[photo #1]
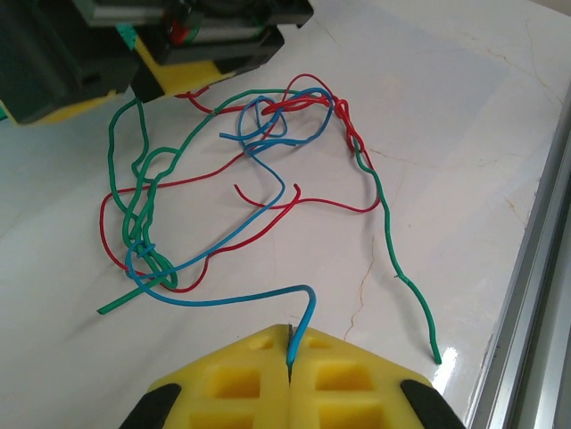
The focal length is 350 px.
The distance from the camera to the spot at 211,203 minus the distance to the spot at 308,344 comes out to 13.9 centimeters.
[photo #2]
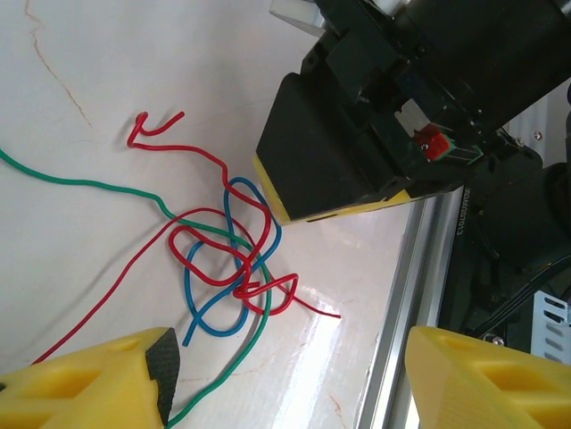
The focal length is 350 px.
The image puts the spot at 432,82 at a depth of 10.1 centimeters.
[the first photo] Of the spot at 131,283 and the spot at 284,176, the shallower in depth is the spot at 131,283.
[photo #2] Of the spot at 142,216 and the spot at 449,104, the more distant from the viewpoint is the spot at 142,216.
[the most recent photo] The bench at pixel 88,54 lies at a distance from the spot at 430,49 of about 21.0 centimeters.
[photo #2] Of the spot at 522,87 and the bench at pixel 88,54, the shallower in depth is the spot at 522,87.
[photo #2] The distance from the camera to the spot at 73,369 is 7.3 centimeters.
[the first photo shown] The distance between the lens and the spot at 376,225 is 22.9 centimeters.
